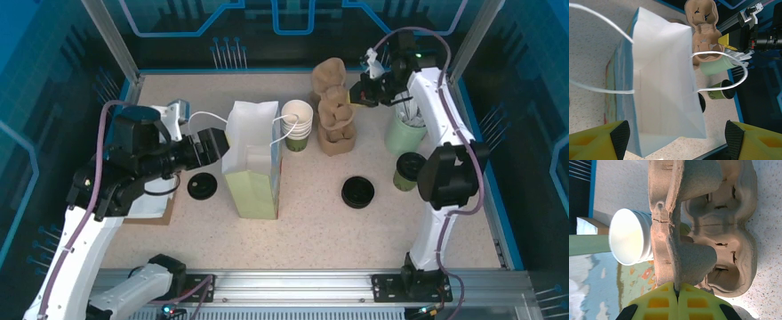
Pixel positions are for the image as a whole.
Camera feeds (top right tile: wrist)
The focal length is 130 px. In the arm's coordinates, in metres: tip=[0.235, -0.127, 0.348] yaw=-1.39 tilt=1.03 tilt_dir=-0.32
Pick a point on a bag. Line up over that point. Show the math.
Bag: pixel (665, 83)
Going straight down, the gripper lands at: (637, 128)
Error right in the picture: about 0.097 m
Error up in the picture: about 0.103 m
Picture right, in the arm's axes = (cos(yaw), sin(yaw)) = (cos(-1.39), sin(-1.39)) = (0.180, -0.984)
Picture up, in the arm's axes = (-sin(yaw), cos(yaw)) = (0.984, 0.180)
Move = error right * picture right + error up * picture up = 0.097 * (0.180, -0.984) + 0.103 * (0.984, 0.180) = (0.119, -0.077) m
Goal = tip + move = (0.235, -0.127) + (0.119, -0.077) = (0.354, -0.204) m
Distance to move = sqrt(0.119^2 + (-0.077)^2) = 0.142 m
Lined up to begin with (within 0.02 m)? 0.142 >= 0.02, so no
